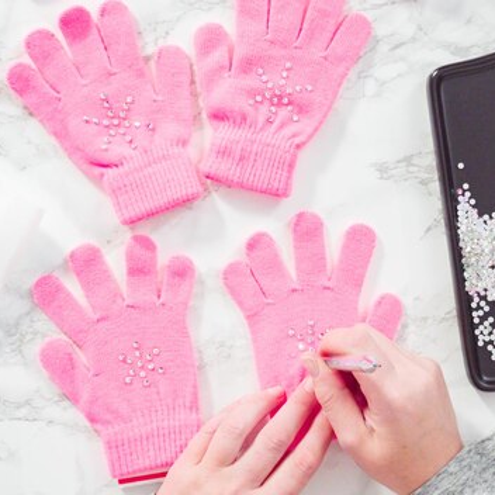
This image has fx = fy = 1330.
> Find the true width of the pink knit glove at x=125, y=356. In cm, please.
11 cm
> need distance the pink knit glove at x=125, y=356 to the glove cuff at x=152, y=183
In cm, please.
13 cm
> Which is greater in size, the pink knit glove at x=125, y=356 or the glove cuff at x=152, y=183?
The pink knit glove
